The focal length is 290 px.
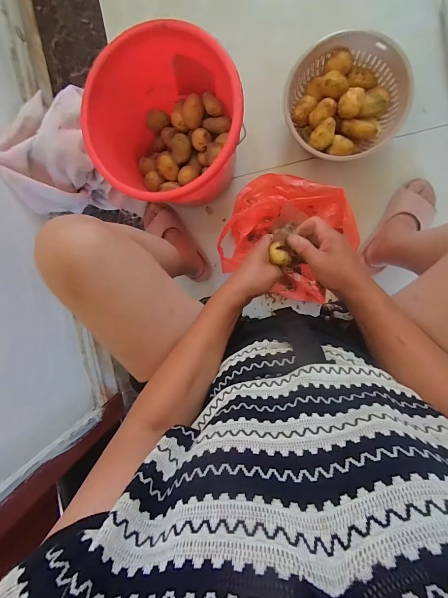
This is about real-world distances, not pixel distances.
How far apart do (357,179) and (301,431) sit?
0.658 metres

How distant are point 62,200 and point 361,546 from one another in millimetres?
777

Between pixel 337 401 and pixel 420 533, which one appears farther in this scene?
pixel 337 401

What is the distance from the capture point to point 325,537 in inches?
6.68

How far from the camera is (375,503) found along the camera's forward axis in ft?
0.593

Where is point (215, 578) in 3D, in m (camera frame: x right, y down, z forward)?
(-0.005, 0.154, 0.159)

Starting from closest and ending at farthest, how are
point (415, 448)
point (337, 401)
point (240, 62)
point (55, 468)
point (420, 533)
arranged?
point (420, 533) < point (415, 448) < point (337, 401) < point (55, 468) < point (240, 62)

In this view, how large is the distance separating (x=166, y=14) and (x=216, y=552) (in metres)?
1.110

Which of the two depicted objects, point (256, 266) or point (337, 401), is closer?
point (337, 401)

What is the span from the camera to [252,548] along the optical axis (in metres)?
0.169

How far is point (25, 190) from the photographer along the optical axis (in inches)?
24.59

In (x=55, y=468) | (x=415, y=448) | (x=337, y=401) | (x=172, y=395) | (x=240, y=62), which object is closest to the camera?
(x=415, y=448)

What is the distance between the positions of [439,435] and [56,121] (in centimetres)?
81.4

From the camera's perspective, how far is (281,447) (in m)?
0.226

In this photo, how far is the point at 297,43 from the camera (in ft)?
2.606

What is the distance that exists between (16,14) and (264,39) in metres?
0.626

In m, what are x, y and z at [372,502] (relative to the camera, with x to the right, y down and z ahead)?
(0.094, 0.128, 0.181)

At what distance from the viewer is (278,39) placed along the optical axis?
0.804m

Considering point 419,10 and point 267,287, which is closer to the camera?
point 267,287

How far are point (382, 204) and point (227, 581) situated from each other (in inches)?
30.45

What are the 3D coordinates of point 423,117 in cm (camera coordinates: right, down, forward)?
(47.5, -43.1, 68.6)

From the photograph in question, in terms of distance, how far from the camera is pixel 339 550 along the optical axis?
0.164 metres

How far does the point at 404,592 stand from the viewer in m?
0.145
